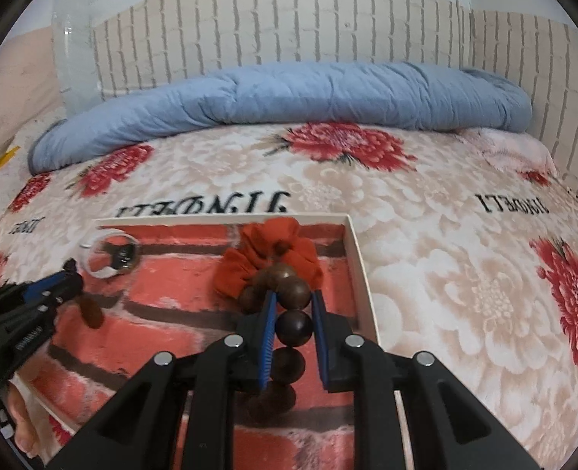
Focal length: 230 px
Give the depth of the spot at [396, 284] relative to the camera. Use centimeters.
I'd estimate 19.5 centimeters.
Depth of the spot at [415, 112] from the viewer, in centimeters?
49.1 centimeters from the camera.
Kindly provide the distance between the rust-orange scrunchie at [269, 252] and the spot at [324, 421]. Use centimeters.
The distance is about 13.9 centimeters.
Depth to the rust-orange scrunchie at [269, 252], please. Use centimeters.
19.0 centimeters.
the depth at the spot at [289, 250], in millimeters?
Depth: 190 millimeters.
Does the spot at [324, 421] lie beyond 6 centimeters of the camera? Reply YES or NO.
YES
